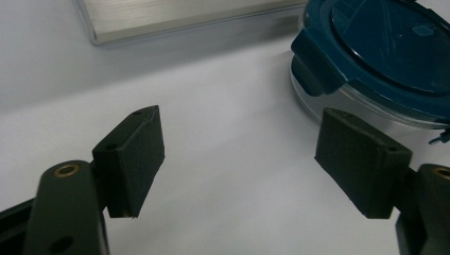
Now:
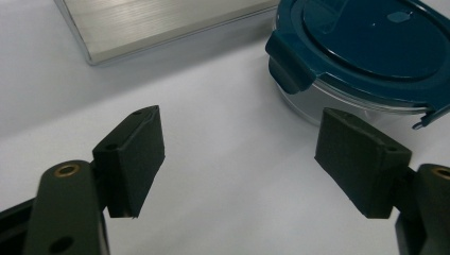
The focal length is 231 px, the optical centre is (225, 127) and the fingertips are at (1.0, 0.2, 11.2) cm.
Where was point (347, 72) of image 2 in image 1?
[374, 79]
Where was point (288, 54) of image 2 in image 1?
[317, 55]
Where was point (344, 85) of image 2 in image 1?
[369, 91]
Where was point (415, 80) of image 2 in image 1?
[438, 95]
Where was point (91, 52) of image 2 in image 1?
[97, 31]
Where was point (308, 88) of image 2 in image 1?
[334, 92]
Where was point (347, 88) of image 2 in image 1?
[371, 94]
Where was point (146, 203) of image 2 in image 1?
[146, 203]
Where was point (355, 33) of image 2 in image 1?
[382, 41]
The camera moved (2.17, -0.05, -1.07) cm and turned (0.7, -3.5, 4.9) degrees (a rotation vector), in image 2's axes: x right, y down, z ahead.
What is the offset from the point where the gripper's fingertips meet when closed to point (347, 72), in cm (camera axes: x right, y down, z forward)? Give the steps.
Match in image 1: (374, 79)
Lens distortion: small
Corrected for the turn = (374, 79) rotated by (-0.7, 3.5, -4.9) degrees = (390, 66)
Shift in x = 390 - 347 = 43 px
Pixels from centre = 390 - 225 = 165 px
Depth = (focal length · move right - pixels from centre · move ahead) / shift = (231 · 2.17 - 165 · (-1.07)) / 43 = (501.27 - (-176.55)) / 43 = 677.82 / 43 = 15.8 cm
Right of the camera ≈ 8.5 cm
Down from the camera ≈ -3.8 cm
From the fingertips = (right, down, depth) - fingertips = (8.5, -3.8, 15.8) - (1.0, 0.2, 11.2) = (7.5, -4.0, 4.6) cm
Is that point where the fingertips would close? no
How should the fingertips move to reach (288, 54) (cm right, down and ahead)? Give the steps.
Match in image 1: (317, 55)
Lens distortion: small
Corrected for the turn = (317, 55) rotated by (-0.7, 3.5, -4.9) degrees = (327, 48)
Shift in x = 327 - 288 = 39 px
Pixels from centre = 327 - 225 = 102 px
Depth = (focal length · move right - pixels from centre · move ahead) / shift = (231 · 2.17 - 102 · (-1.07)) / 39 = (501.27 - (-109.14)) / 39 = 610.41 / 39 = 15.7 cm
Right of the camera = (x - centre x) · depth / focal length = (288 - 225) · 15.7 / 231 = 4.3 cm
Down from the camera = (y - centre y) · depth / focal length = (54 - 127) · 15.7 / 231 = -5.0 cm
From the fingertips = (right, down, depth) - fingertips = (4.3, -5.0, 15.7) - (1.0, 0.2, 11.2) = (3.3, -5.2, 4.5) cm
Is that point where the fingertips would close? no
